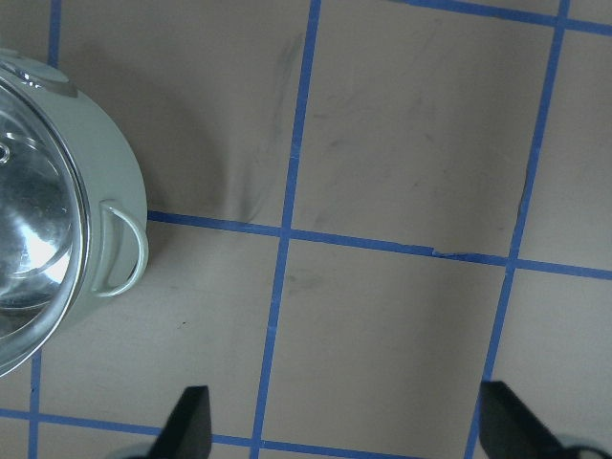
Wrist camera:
the lid at (41, 227) lateral displacement relative to the gripper (cm; use signs: + is right): -26.0
vertical error from the tool axis to the lid at (41, 227), wrist view (cm; count down as positive): -3.7
TCP to the lid at (41, 227) along tool axis (cm): 25.4
